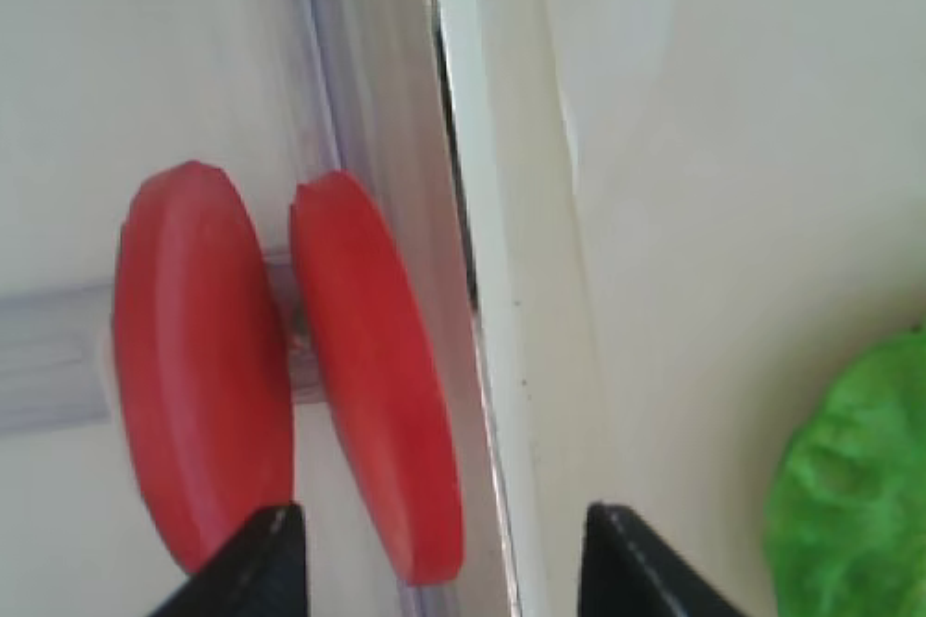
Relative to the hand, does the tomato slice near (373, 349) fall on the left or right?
left

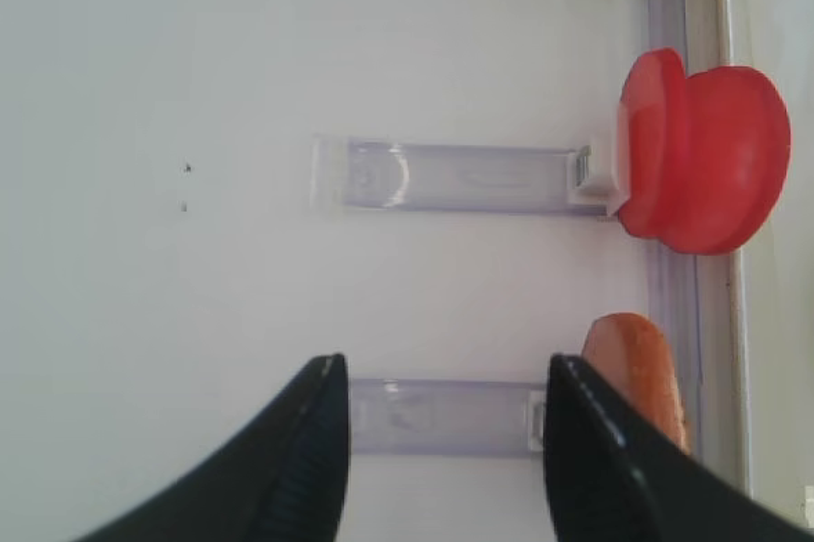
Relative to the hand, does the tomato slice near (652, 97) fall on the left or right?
right

